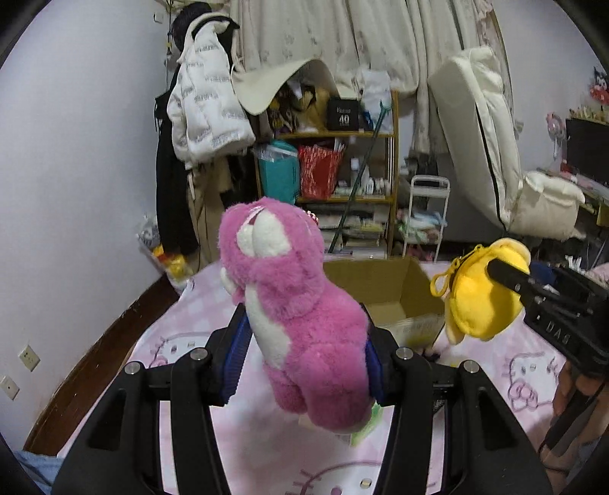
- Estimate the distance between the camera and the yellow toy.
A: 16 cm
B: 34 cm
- A: 16 cm
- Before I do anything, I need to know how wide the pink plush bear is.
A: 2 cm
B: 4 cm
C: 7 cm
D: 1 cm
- B: 4 cm
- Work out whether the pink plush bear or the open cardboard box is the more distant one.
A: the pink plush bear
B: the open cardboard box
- B: the open cardboard box
